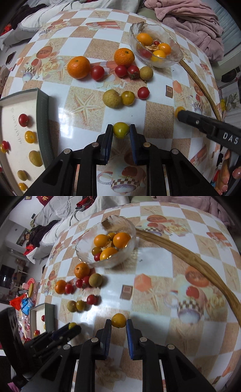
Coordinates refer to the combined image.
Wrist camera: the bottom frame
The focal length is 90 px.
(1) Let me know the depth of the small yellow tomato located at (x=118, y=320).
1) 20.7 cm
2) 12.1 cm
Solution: 2
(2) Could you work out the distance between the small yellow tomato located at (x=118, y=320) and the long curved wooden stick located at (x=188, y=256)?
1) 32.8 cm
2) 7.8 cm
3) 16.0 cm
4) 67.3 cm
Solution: 3
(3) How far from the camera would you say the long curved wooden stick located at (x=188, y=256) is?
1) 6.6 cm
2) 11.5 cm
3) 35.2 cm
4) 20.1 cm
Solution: 2
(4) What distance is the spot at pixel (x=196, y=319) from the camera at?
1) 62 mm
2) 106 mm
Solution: 2
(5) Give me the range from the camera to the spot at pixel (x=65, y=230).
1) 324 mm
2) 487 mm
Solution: 1
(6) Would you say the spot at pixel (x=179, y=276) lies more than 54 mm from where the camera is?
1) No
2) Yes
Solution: 2
